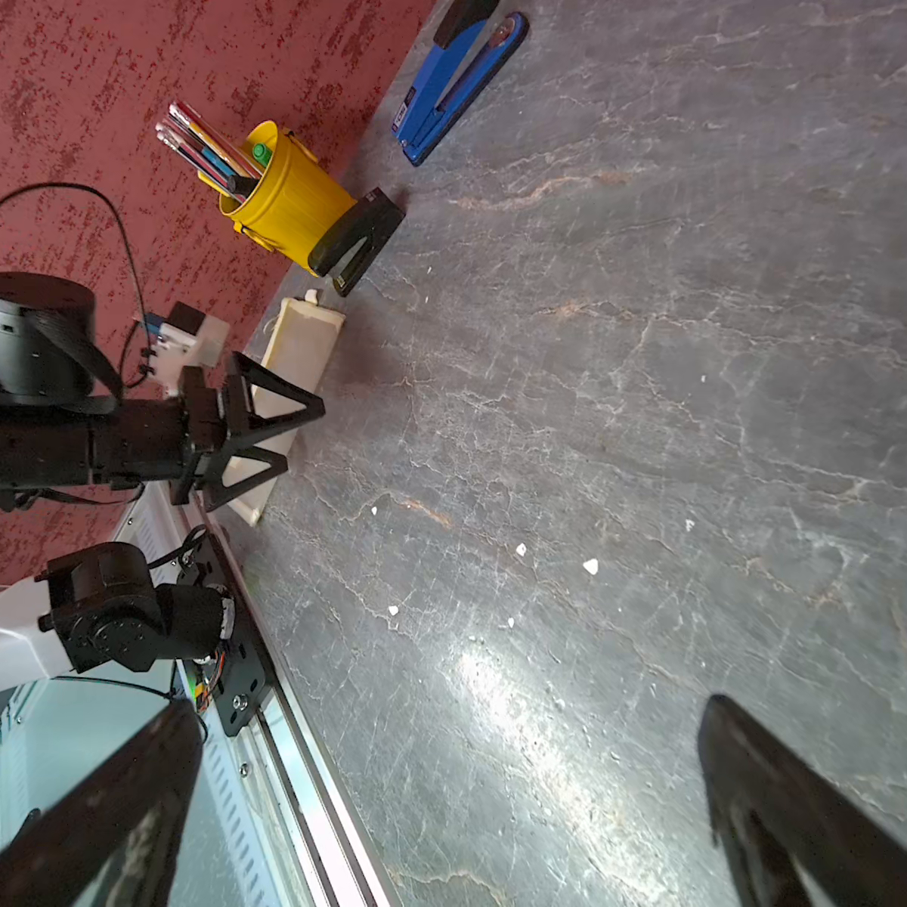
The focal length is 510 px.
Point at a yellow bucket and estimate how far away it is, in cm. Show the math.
Location: (293, 205)
Endpoints: (254, 240), (311, 154)
Size in the image = √((311 − 254)² + (240 − 154)²) = 103 px
Real size ≈ 9.7 cm
Depth = focal length × real size ÷ size in the image = 510 × 9.7 ÷ 103 = 48.0 cm
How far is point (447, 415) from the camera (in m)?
0.41
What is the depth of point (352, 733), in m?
0.38
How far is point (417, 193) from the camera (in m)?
0.51
